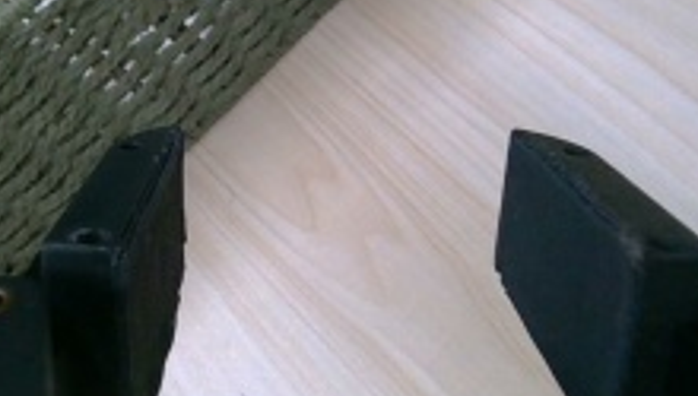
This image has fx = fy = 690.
Q1. From the surface at x=417, y=359, how far is the surface at x=604, y=248?
A1. 7.5 inches

Q2. Tell me the distance from the viewpoint to the surface at x=448, y=74.
A2. 11.3 inches

Q3. The surface at x=471, y=185 is how far from the camera?
A3. 10.7 inches

Q4. Of the surface at x=604, y=248 and the surface at x=417, y=359, which lies nearer to the camera?
A4. the surface at x=604, y=248

Q5. What's the distance to the surface at x=591, y=178 from the camera position?
A5. 3.5 inches

